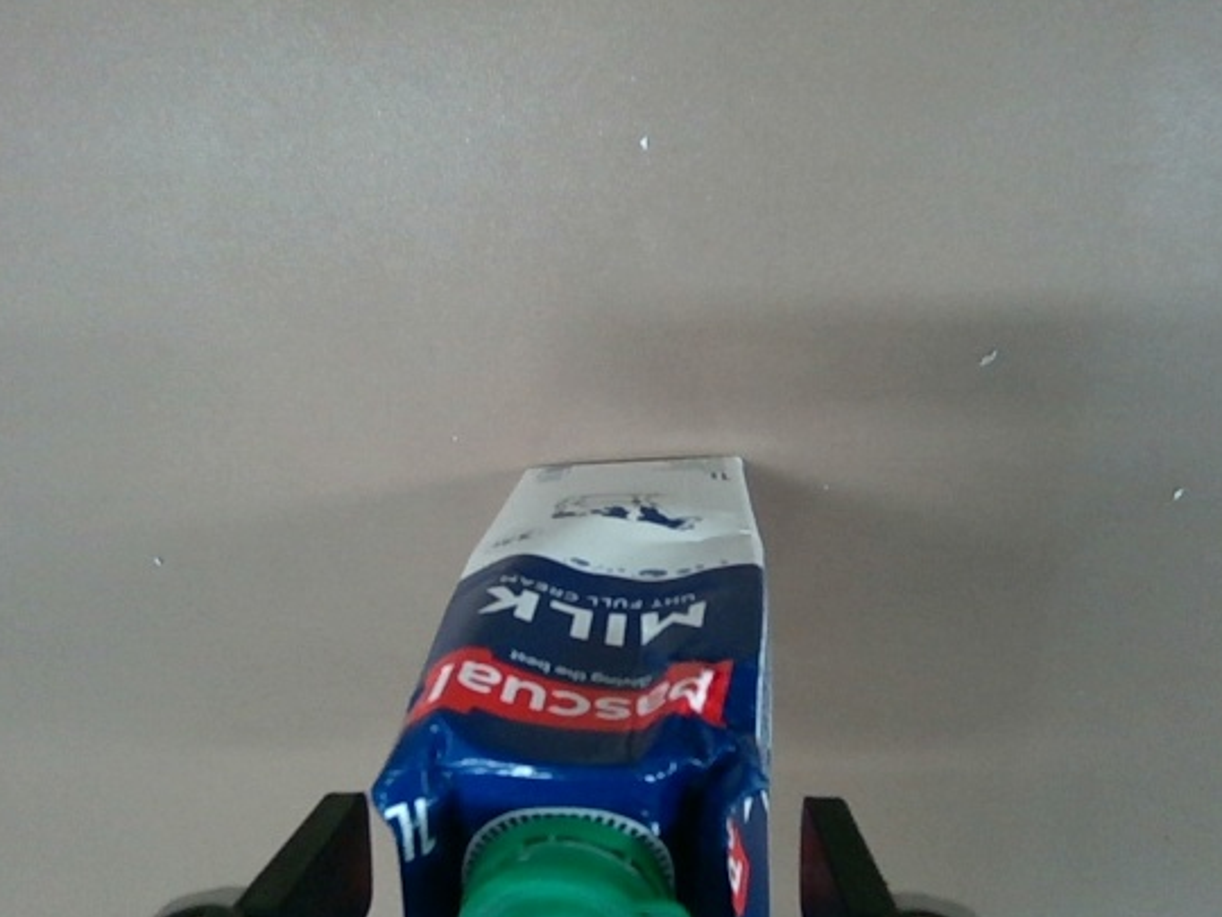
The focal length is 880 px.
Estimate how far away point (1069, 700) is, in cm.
32.5
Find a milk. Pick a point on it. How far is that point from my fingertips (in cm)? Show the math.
Where the fingertips would meet: at (583, 860), depth ≈ 16.4 cm
Milk: at (587, 655), depth ≈ 16.3 cm
Ahead = object depth - fingertip depth = 16.3 - 16.4 = -0.1 cm
Right of the fingertips ≈ 0.1 cm
Down from the fingertips ≈ -3.9 cm
Straight-line distance = sqrt(ahead^2 + right^2 + down^2) = sqrt((-0.1)^2 + 0.1^2 + (-3.9)^2) = 3.9 cm
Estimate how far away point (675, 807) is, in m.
0.130
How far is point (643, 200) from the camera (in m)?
0.277
